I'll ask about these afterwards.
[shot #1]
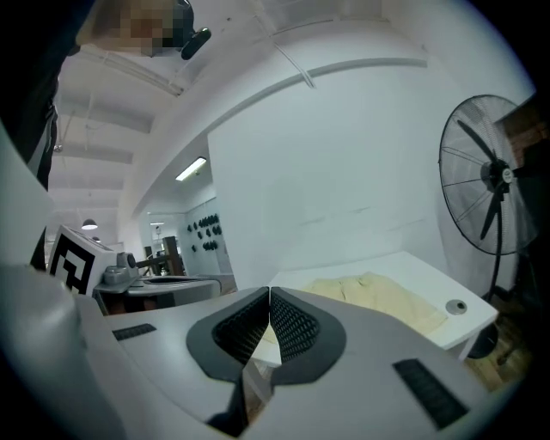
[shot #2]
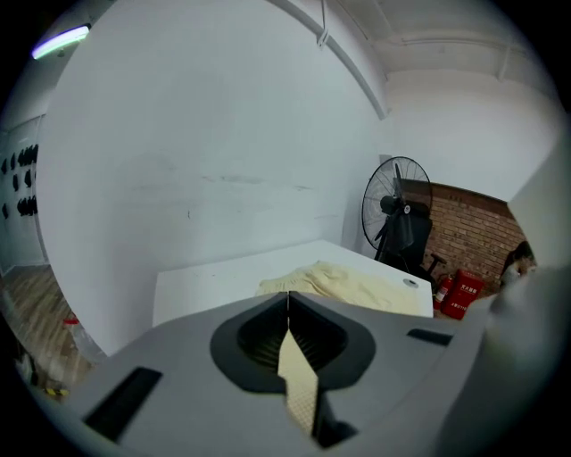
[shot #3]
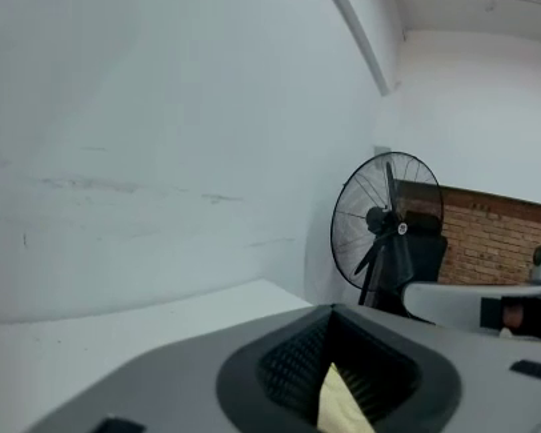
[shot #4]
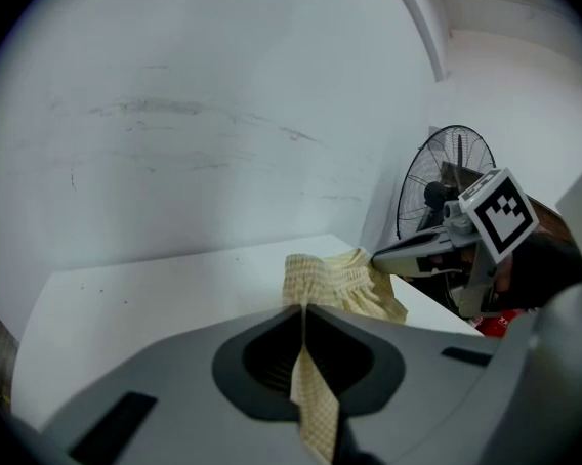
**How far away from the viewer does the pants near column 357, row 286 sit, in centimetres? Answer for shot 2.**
34.5 cm

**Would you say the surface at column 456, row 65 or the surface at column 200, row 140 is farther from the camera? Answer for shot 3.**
the surface at column 456, row 65

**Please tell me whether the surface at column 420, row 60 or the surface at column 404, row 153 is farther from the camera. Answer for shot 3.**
the surface at column 420, row 60

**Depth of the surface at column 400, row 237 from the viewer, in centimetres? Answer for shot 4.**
63.1 cm

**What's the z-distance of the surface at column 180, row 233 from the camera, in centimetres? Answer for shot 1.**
407.0 cm

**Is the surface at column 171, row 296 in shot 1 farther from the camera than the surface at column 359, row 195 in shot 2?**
no

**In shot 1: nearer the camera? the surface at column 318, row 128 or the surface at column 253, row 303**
the surface at column 253, row 303

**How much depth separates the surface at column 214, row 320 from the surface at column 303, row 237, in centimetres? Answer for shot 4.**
29.7 cm

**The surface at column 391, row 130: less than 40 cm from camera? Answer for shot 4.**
no

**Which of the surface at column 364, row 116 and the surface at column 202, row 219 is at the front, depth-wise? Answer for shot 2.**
the surface at column 202, row 219

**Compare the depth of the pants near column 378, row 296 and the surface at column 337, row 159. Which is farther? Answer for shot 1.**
the surface at column 337, row 159

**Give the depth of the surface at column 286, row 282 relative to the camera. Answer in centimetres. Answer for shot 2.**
35.7 cm

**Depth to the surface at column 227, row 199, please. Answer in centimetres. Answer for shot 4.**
30.9 cm

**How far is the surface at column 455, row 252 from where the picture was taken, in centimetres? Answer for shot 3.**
114.0 cm

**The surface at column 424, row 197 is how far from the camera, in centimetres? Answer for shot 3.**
91.8 cm

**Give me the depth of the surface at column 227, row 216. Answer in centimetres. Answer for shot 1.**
107.2 cm

